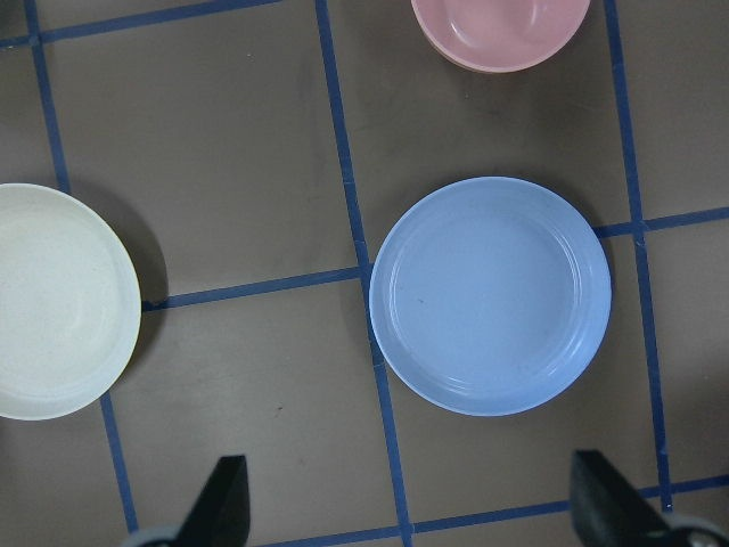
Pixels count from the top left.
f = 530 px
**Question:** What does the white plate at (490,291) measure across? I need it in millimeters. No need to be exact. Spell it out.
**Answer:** Two hundred one millimetres.

